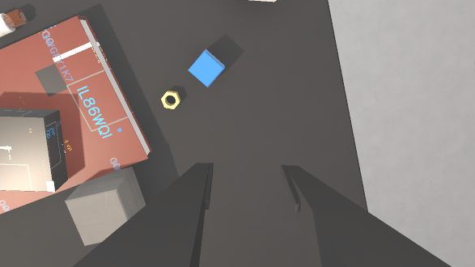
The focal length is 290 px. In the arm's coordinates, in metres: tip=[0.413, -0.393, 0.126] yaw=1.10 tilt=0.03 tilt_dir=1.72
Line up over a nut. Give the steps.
Nut: pixel (167, 103)
Spot straight below the gripper: (233, 100)
Error right in the picture ≈ -0.066 m
Error up in the picture ≈ -0.003 m
Picture right, in the arm's axes = (cos(yaw), sin(yaw)) = (cos(1.10), sin(1.10)) = (0.454, 0.891)
Picture up, in the arm's axes = (-sin(yaw), cos(yaw)) = (-0.891, 0.454)
Move = error right · picture right + error up · picture up = -0.066 · (0.454, 0.891) + (-0.003) · (-0.891, 0.454) = (-0.027, -0.060) m
Target = tip + move = (0.413, -0.393) + (-0.027, -0.060) = (0.386, -0.453) m
Distance to move = √((-0.027)² + (-0.060)²) = 0.066 m
Lined up before the move (within 0.02 m)? 0.066 ≥ 0.02, so no
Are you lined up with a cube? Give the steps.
Cube: pixel (206, 68)
Spot straight below the gripper: (233, 100)
Error right in the picture ≈ -0.025 m
Error up in the picture ≈ 0.034 m
Picture right, in the arm's axes = (cos(yaw), sin(yaw)) = (cos(1.10), sin(1.10)) = (0.454, 0.891)
Picture up, in the arm's axes = (-sin(yaw), cos(yaw)) = (-0.891, 0.454)
Move = error right · picture right + error up · picture up = -0.025 · (0.454, 0.891) + 0.034 · (-0.891, 0.454) = (-0.042, -0.007) m
Target = tip + move = (0.413, -0.393) + (-0.042, -0.007) = (0.371, -0.400) m
Distance to move = √((-0.042)² + (-0.007)²) = 0.043 m
Lined up (within 0.02 m)? 0.043 ≥ 0.02, so no
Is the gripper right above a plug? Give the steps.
Plug: pixel (3, 23)
Spot straight below the gripper: (233, 100)
Error right in the picture ≈ -0.209 m
Error up in the picture ≈ 0.070 m
Picture right, in the arm's axes = (cos(yaw), sin(yaw)) = (cos(1.10), sin(1.10)) = (0.454, 0.891)
Picture up, in the arm's axes = (-sin(yaw), cos(yaw)) = (-0.891, 0.454)
Move = error right · picture right + error up · picture up = -0.209 · (0.454, 0.891) + 0.070 · (-0.891, 0.454) = (-0.157, -0.154) m
Target = tip + move = (0.413, -0.393) + (-0.157, -0.154) = (0.256, -0.547) m
Distance to move = √((-0.157)² + (-0.154)²) = 0.220 m
Lined up (within 0.02 m)? 0.220 ≥ 0.02, so no
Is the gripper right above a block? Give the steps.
Block: pixel (104, 204)
Spot straight below the gripper: (233, 100)
Error right in the picture ≈ -0.118 m
Error up in the picture ≈ -0.089 m
Picture right, in the arm's axes = (cos(yaw), sin(yaw)) = (cos(1.10), sin(1.10)) = (0.454, 0.891)
Picture up, in the arm's axes = (-sin(yaw), cos(yaw)) = (-0.891, 0.454)
Move = error right · picture right + error up · picture up = -0.118 · (0.454, 0.891) + (-0.089) · (-0.891, 0.454) = (0.026, -0.146) m
Target = tip + move = (0.413, -0.393) + (0.026, -0.146) = (0.439, -0.539) m
Distance to move = √(0.026² + (-0.146)²) = 0.148 m
Lined up (within 0.02 m)? 0.148 ≥ 0.02, so no
